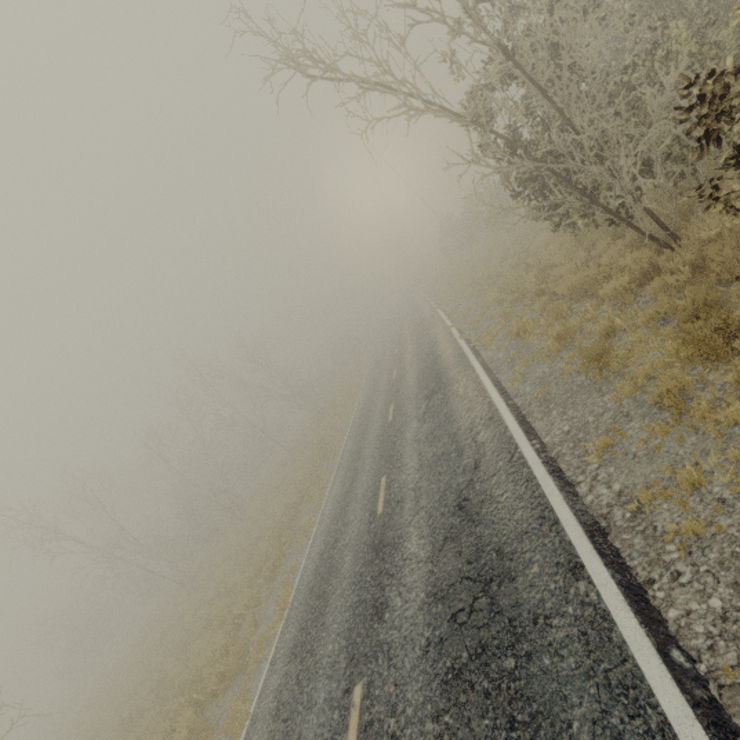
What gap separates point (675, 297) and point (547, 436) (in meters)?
3.00

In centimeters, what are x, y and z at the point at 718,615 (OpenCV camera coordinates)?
(267, 187, 317)

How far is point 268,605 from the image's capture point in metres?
12.9

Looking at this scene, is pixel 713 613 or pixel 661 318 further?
pixel 661 318

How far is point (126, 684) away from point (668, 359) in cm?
2910

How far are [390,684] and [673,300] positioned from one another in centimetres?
659

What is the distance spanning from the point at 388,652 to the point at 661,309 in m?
6.31

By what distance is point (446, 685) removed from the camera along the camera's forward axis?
15.1 feet

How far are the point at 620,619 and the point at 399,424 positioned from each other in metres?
10.5

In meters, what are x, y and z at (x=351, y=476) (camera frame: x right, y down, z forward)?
(-0.56, 3.54, 14.53)

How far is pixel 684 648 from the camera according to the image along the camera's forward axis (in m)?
3.18

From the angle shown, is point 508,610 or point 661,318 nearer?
point 508,610

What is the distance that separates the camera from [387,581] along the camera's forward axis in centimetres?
731

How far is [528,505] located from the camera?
19.0 feet

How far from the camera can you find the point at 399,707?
16.2ft

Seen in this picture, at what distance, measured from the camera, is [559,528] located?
16.4 feet

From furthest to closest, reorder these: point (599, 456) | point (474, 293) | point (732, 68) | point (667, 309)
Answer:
point (474, 293), point (667, 309), point (599, 456), point (732, 68)

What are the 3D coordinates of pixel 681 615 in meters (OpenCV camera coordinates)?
(2.52, 1.98, 3.37)

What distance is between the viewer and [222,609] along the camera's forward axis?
1626 cm

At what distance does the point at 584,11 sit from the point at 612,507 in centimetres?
883

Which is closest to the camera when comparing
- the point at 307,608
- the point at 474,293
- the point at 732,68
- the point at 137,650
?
the point at 732,68

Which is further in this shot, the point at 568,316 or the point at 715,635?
the point at 568,316
